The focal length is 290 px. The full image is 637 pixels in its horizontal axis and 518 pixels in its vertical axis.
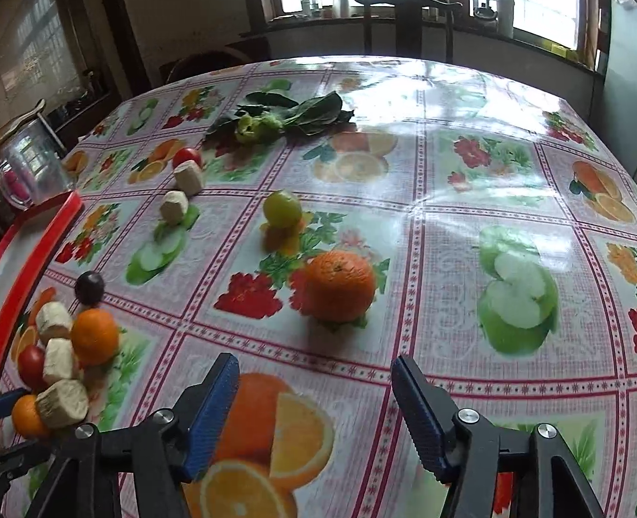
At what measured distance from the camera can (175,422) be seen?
0.07 metres

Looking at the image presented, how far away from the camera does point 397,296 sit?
15.4cm

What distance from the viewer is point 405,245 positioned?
176mm

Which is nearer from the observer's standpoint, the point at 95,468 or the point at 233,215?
the point at 95,468

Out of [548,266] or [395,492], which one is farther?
[548,266]

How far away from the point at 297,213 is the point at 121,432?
0.16 metres

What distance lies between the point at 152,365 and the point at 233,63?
68.33 inches

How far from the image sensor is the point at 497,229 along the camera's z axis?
0.17m

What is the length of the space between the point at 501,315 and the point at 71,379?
0.845ft

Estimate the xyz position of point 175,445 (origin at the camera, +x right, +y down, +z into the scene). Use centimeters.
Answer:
(-4.0, 5.1, 6.2)

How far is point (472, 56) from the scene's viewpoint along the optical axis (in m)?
0.95

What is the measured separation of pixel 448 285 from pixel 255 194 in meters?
0.16

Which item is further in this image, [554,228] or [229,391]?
[554,228]

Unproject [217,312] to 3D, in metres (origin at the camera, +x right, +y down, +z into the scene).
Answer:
(-0.059, 0.031, 0.162)

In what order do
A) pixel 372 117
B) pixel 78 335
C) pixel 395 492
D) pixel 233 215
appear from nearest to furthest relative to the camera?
pixel 395 492
pixel 78 335
pixel 233 215
pixel 372 117

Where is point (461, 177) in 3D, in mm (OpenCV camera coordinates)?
(115, -68, 209)

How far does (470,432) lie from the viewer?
62mm

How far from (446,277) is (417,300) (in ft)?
0.08

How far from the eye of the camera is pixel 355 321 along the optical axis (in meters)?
0.15

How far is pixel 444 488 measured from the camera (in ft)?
0.28

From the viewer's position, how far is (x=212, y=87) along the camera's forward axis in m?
0.38

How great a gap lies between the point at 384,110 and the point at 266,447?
12.35 inches

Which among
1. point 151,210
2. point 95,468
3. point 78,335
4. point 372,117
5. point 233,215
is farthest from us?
point 372,117
